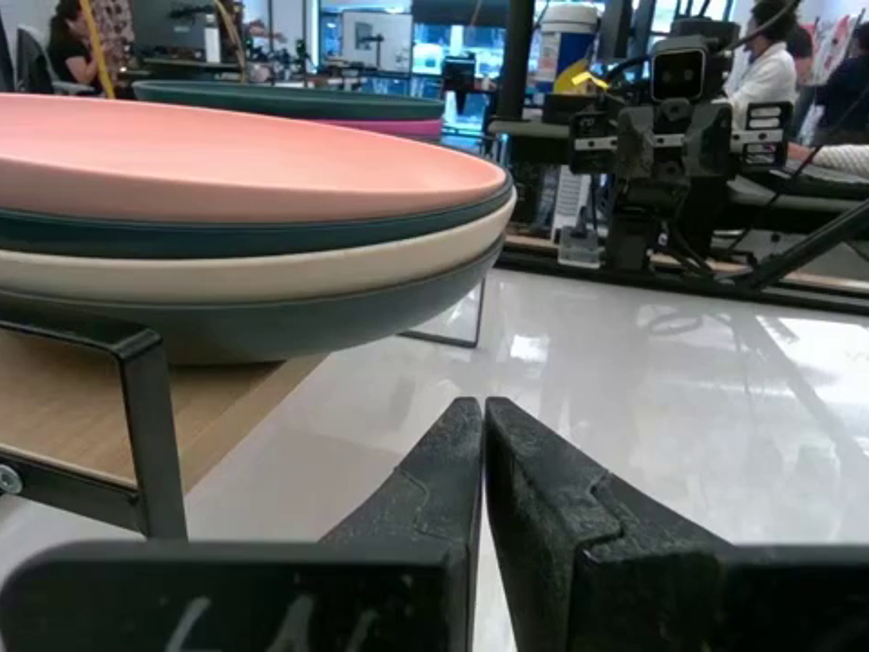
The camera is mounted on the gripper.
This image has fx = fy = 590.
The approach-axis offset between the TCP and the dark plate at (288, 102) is 9.0 in.
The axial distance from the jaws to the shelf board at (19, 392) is 1.0 in.
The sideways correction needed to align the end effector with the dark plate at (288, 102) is 3.3 in left.
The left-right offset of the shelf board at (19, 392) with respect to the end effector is 4.1 in left.
